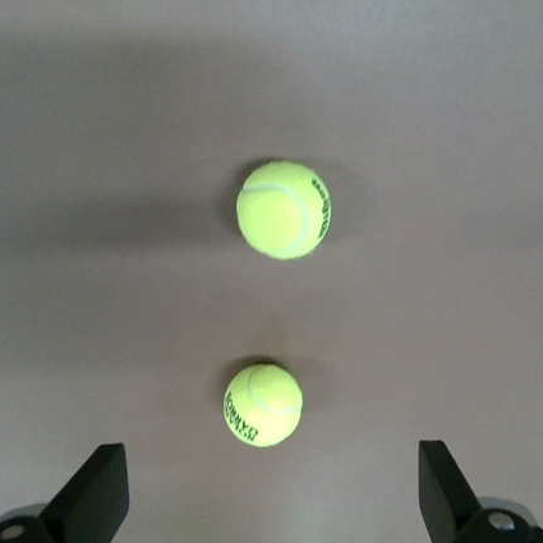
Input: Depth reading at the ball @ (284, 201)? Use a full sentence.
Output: Along the camera's viewing axis, the ball @ (284, 201) is 32.6 cm out.
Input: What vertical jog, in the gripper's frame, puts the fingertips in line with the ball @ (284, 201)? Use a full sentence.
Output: In the tool frame, the up-or-down offset from the tool line to the ball @ (284, 201) is 8.6 cm up.
